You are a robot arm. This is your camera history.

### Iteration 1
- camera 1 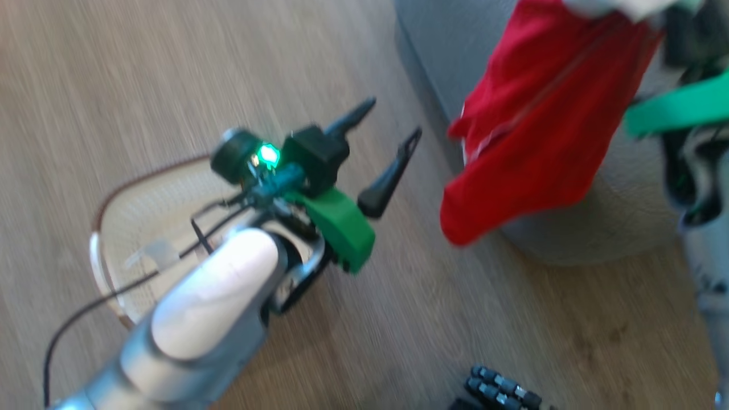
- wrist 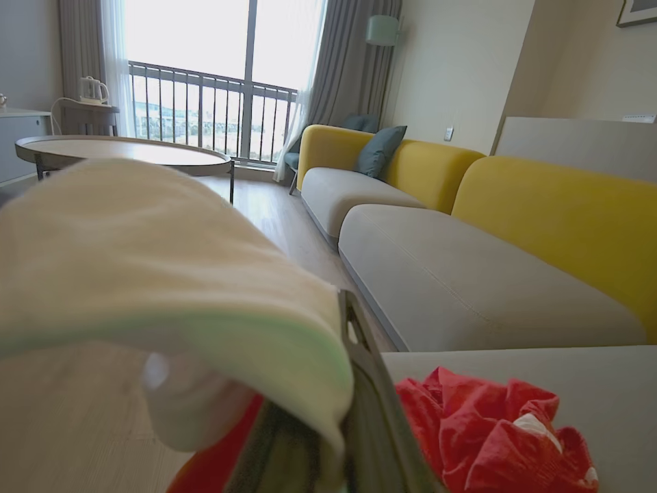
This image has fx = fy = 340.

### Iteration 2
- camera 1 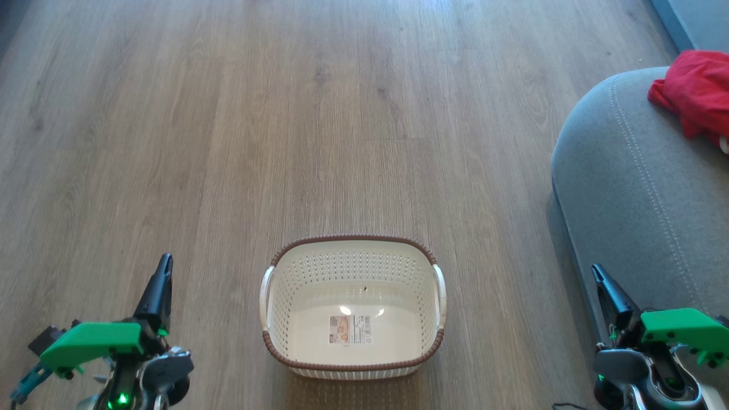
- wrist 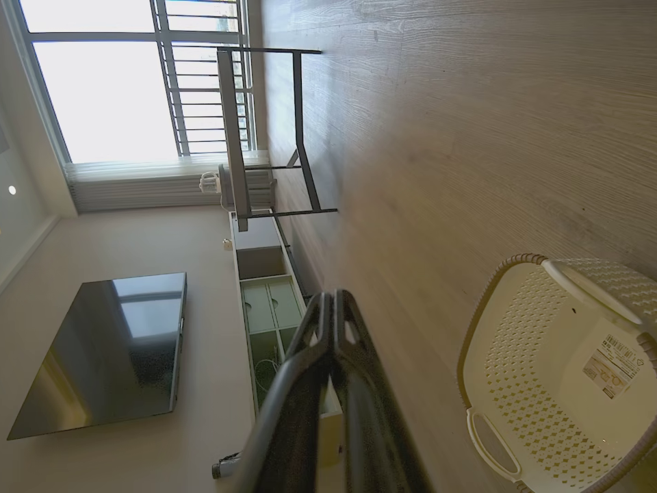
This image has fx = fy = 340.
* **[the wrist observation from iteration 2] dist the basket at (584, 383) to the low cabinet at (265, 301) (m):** 1.64
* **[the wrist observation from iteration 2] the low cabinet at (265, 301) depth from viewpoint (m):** 1.94
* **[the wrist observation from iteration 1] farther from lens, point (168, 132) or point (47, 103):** point (168, 132)
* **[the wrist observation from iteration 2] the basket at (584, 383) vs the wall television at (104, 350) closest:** basket
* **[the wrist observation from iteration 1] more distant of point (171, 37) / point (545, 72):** point (171, 37)
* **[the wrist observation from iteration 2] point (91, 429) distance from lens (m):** 1.55
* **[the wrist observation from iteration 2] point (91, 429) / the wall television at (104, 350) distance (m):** 0.41
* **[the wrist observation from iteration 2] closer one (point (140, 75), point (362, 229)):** point (362, 229)
